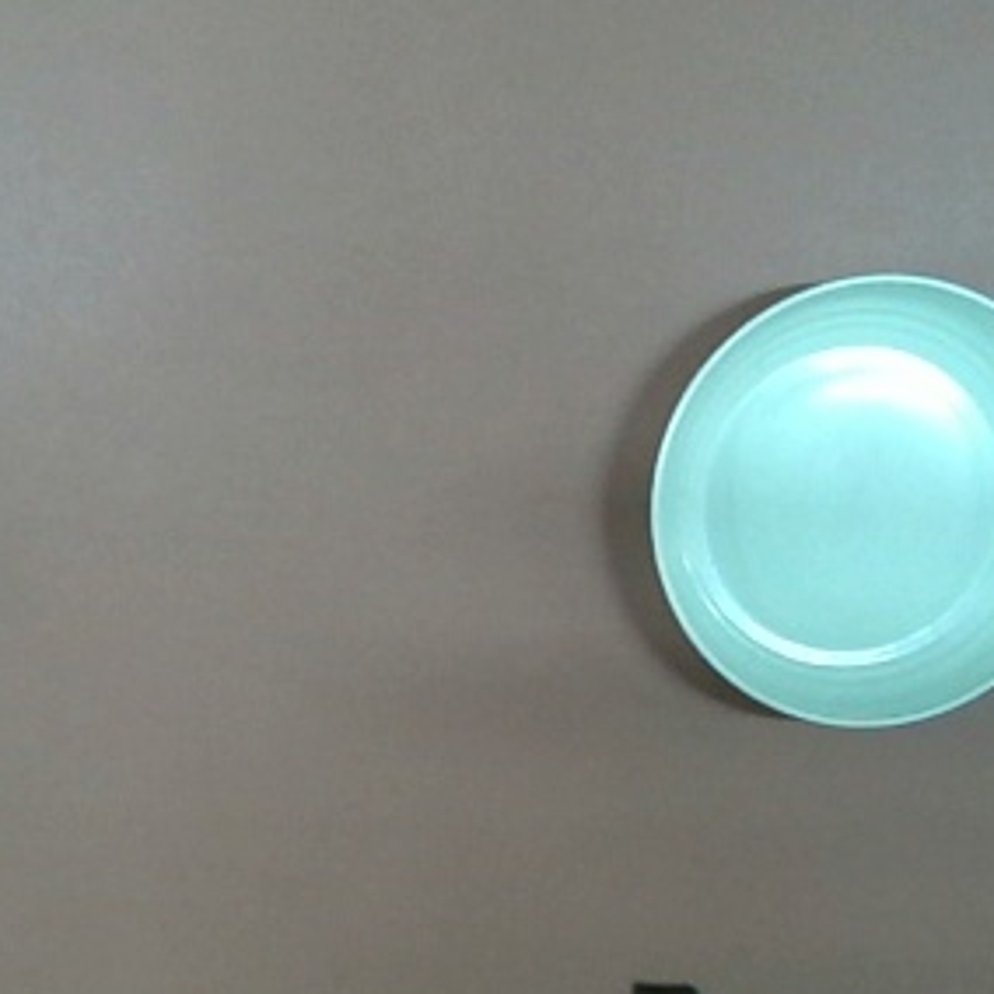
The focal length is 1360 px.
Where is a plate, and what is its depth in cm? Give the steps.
Pixel: (876, 470)
Endpoints: (876, 278), (876, 722)
Size in the image = 722 - 278 = 444 px
Physical size ≈ 19.6 cm
Distance from the camera = focal length * physical size / size in the image = 1360 * 19.6 / 444 = 60.0 cm
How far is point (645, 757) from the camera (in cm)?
62.9
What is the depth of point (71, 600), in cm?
61.4
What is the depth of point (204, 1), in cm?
57.7
